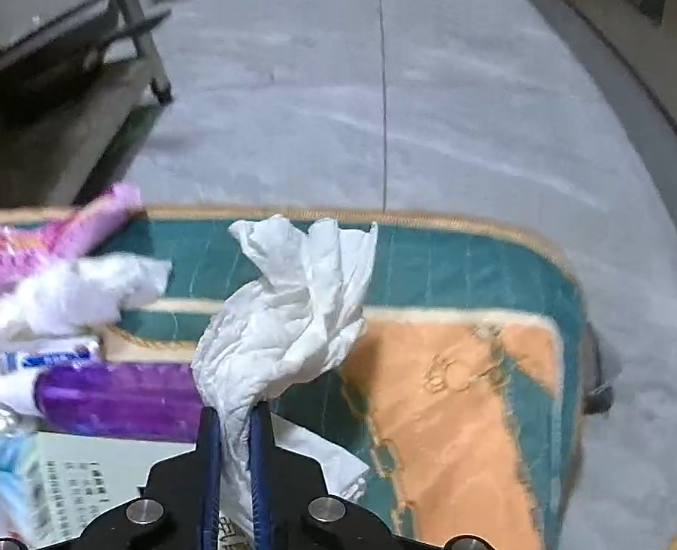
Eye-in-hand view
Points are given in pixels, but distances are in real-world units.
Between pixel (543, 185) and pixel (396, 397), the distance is 53.6 cm.
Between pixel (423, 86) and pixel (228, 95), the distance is 36.3 cm.
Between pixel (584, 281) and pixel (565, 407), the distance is 37.3 cm.
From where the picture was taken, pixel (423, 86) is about 78.3 cm away.
